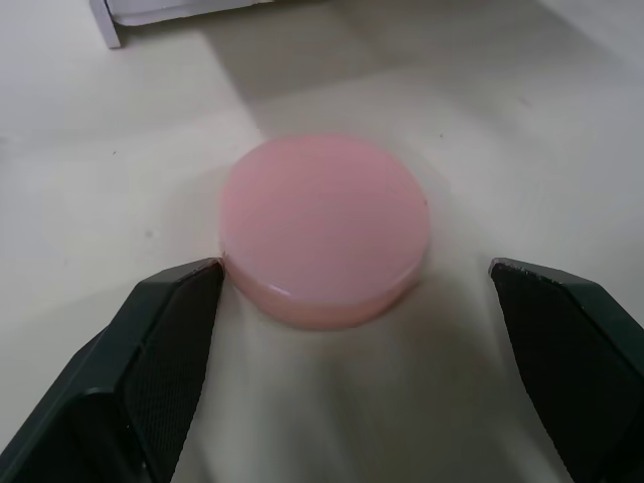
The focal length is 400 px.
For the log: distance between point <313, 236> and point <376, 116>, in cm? approximately 7.0 cm
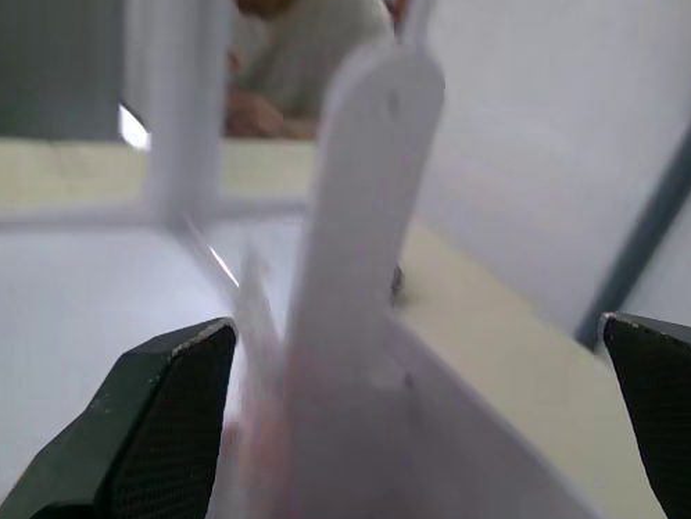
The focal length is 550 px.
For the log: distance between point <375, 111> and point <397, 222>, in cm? approximately 3.4 cm
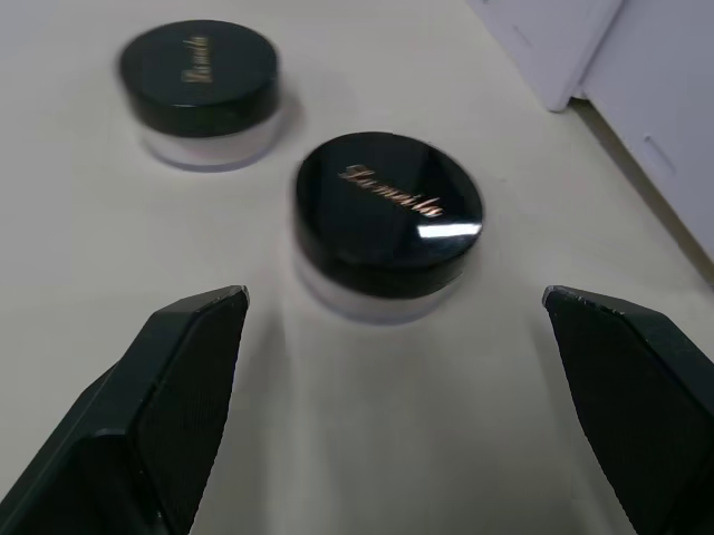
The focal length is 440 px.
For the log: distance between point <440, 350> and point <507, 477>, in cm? approximately 3.5 cm
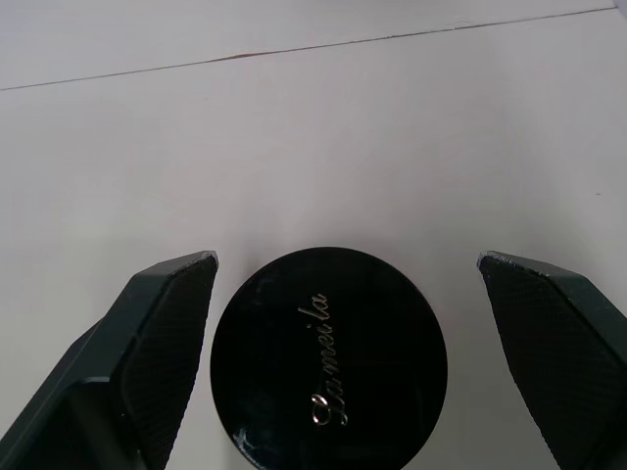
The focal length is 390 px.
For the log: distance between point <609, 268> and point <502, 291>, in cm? approximately 5.8 cm
